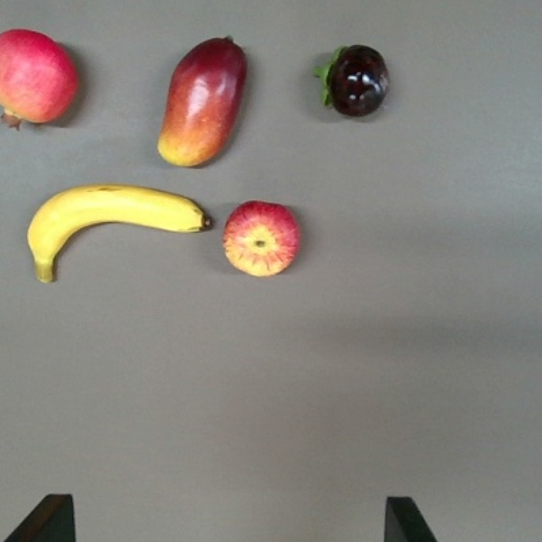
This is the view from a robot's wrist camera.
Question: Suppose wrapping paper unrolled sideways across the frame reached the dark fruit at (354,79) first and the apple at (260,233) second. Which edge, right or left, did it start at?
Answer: right

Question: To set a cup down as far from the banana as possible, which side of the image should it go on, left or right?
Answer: right

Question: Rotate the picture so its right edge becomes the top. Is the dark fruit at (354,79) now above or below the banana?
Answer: above

